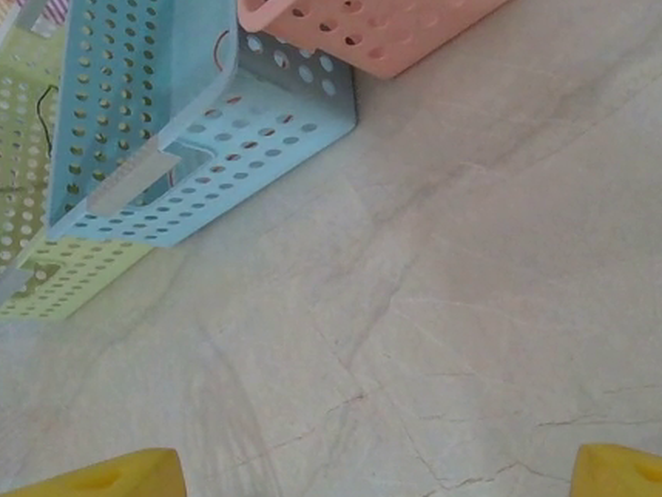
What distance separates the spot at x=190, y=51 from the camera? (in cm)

That's 47.8 cm.

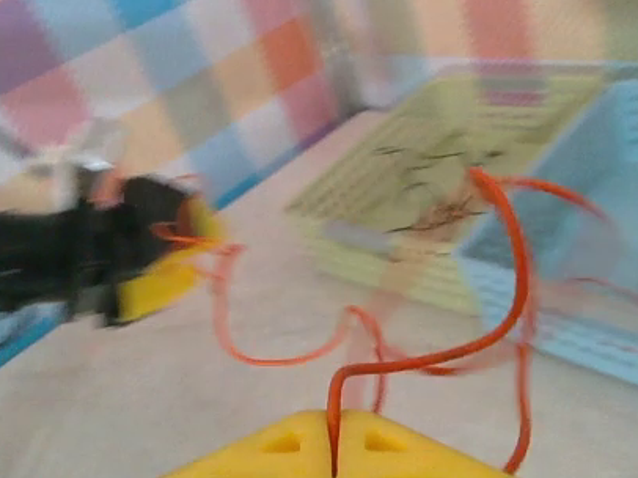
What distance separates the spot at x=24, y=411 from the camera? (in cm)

That's 62.1 cm.

